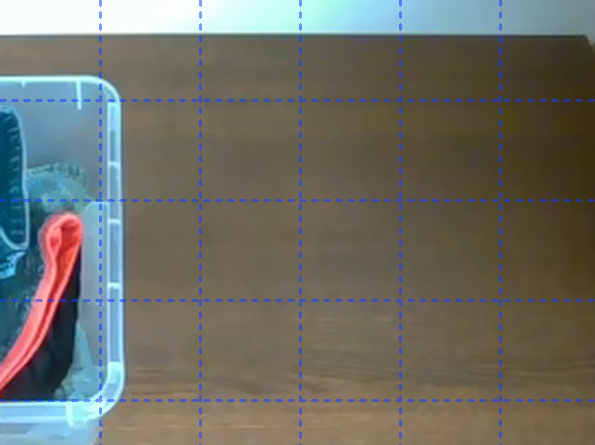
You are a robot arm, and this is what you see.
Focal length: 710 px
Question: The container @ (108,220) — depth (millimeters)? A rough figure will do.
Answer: 473

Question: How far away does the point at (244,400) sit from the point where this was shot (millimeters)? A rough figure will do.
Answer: 562

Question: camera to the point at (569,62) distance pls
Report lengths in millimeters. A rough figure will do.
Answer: 890

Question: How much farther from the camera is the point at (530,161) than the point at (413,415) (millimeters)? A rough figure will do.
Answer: 197

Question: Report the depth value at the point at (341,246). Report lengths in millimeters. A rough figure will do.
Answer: 673

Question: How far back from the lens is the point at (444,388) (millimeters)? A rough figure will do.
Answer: 610

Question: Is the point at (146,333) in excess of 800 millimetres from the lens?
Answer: nope

